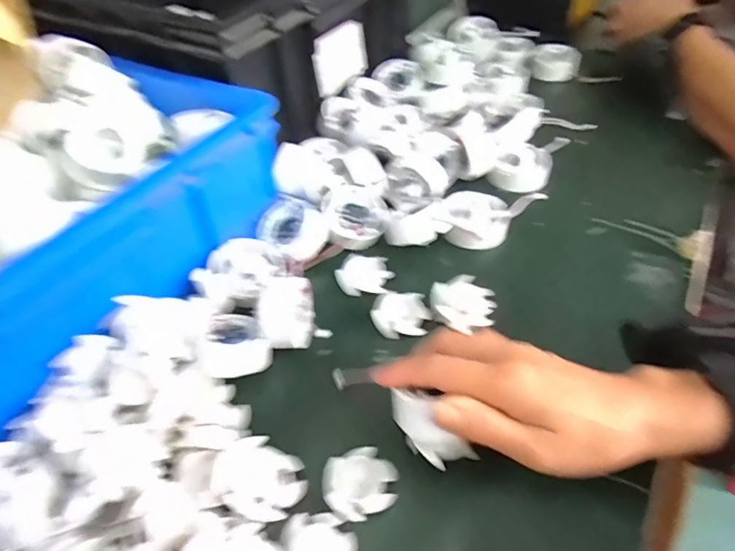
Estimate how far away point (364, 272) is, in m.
0.415
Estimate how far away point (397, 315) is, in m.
0.380
